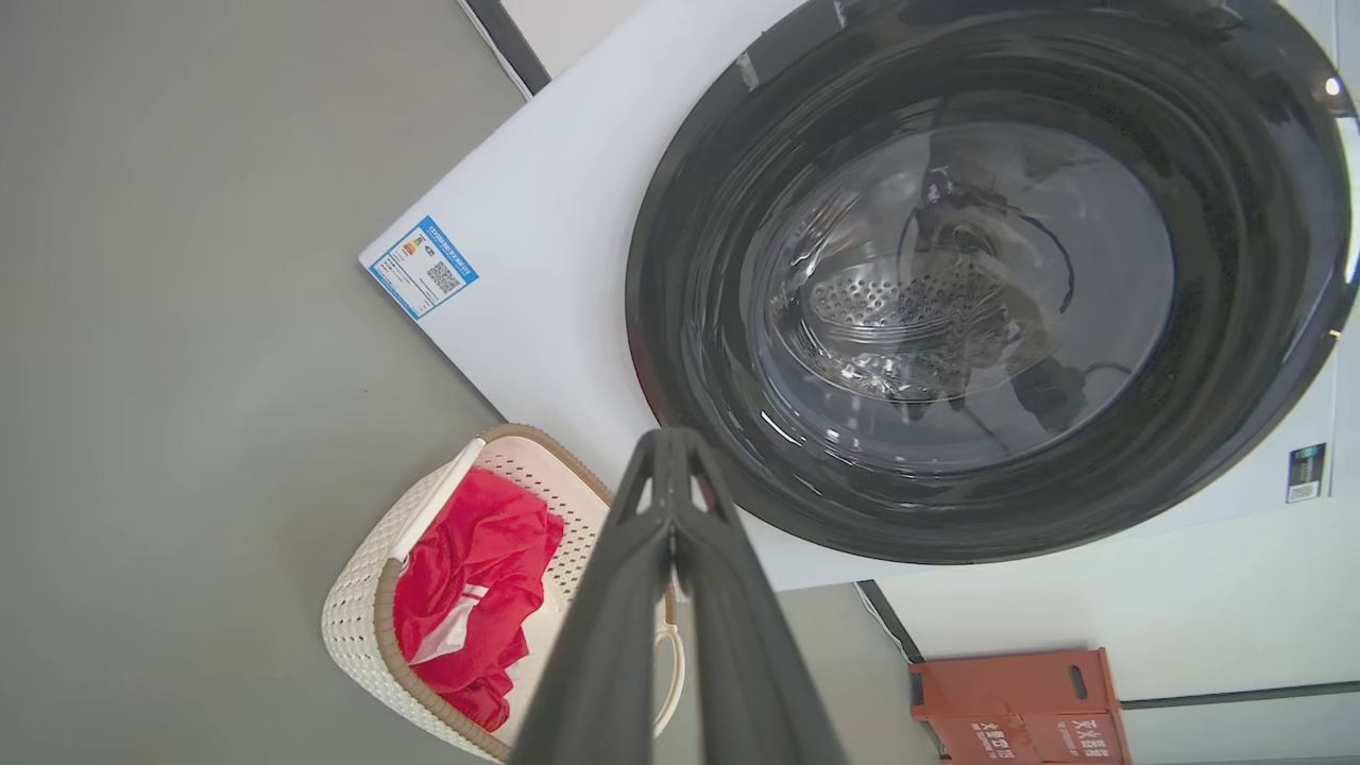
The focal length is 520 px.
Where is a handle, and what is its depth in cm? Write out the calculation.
Location: (460, 465)
Edges: (394, 557), (480, 438)
Apparent size = √((480 - 394)² + (557 - 438)²) = 147 px
Real size ≈ 10.8 cm
Distance = focal length × real size / apparent size = 520 × 10.8 / 147 = 38.2 cm
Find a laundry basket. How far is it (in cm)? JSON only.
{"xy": [516, 453], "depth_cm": 49.8}
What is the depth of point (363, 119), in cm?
61.3
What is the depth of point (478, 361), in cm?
56.3
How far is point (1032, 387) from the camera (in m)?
0.45
